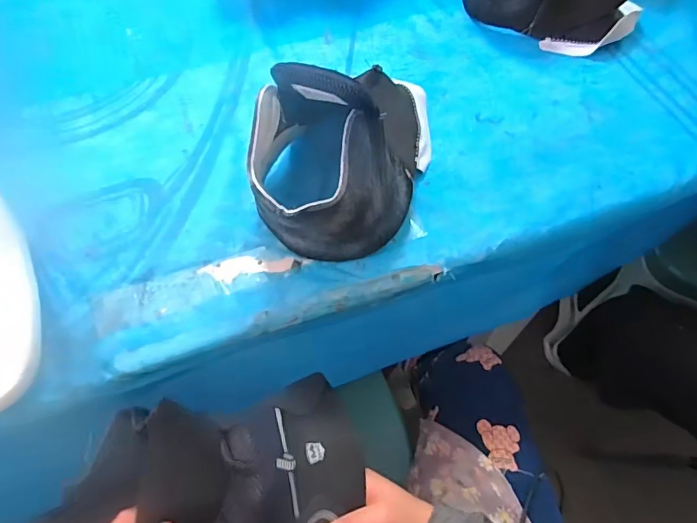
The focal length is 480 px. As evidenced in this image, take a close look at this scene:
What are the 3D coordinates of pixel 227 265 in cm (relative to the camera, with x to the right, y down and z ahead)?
(-12.7, 0.2, 51.4)

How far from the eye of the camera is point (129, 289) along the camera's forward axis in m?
0.504

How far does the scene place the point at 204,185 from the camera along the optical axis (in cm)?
56.8

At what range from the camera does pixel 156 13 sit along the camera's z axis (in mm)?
741

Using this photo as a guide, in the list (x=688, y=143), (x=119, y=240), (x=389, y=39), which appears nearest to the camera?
(x=119, y=240)

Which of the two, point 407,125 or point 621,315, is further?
point 621,315

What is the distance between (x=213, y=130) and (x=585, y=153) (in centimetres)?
47.9

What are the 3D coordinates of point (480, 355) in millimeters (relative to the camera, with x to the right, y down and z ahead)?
(198, 136, 716)

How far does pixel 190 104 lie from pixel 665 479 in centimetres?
120.9

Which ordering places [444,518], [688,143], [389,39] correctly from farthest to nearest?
[389,39], [688,143], [444,518]

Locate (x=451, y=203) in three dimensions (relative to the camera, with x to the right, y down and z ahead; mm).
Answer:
(120, -69, 548)

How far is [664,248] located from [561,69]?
17.49 inches

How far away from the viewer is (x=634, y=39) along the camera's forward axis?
687 millimetres

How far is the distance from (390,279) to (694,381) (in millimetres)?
549

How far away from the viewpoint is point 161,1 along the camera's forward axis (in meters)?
0.758

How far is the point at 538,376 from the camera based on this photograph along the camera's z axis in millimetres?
1320

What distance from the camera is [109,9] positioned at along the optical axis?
2.438ft

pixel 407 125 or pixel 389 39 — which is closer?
pixel 407 125

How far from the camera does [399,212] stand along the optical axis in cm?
50.5

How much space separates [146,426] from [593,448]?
1164 mm

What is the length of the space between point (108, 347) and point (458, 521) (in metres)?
0.366

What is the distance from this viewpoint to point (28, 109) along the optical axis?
625 millimetres
